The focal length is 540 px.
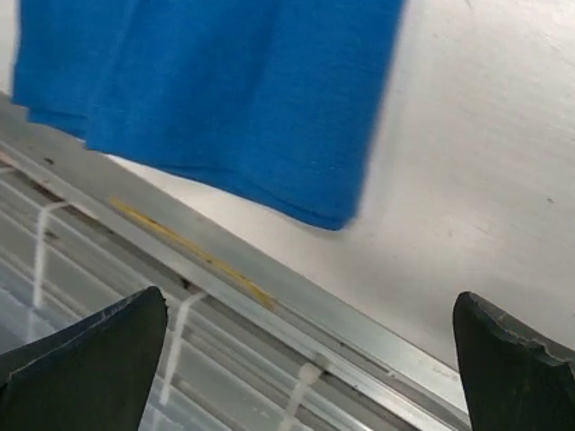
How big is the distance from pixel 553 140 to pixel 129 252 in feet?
0.66

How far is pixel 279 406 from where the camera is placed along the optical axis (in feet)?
0.79

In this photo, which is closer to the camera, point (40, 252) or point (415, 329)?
point (415, 329)

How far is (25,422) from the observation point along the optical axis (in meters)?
0.09

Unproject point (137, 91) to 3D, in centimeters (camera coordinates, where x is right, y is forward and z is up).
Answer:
(-5.2, 19.6, 4.3)

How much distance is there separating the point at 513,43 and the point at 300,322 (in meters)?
0.13

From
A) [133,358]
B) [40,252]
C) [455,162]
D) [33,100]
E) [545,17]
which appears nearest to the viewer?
[133,358]

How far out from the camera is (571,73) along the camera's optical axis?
15.3 centimetres

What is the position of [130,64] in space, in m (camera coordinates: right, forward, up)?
(-0.055, 0.198, 0.053)

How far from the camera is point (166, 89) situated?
0.636ft

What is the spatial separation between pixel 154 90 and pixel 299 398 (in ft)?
0.46

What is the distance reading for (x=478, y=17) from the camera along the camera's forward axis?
0.16 m

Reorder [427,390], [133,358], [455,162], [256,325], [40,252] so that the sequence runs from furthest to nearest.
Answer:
[40,252]
[256,325]
[427,390]
[455,162]
[133,358]

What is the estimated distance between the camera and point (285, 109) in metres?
0.19

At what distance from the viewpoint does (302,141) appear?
191mm

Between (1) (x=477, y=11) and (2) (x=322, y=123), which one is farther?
(2) (x=322, y=123)

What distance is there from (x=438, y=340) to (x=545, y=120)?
3.29 inches

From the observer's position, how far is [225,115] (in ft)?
0.65

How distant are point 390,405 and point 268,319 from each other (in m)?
0.06

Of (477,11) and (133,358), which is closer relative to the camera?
(133,358)

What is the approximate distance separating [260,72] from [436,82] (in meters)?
0.06

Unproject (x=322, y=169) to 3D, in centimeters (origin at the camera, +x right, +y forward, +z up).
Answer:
(1.2, 18.7, 1.6)

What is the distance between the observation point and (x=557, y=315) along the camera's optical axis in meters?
0.17
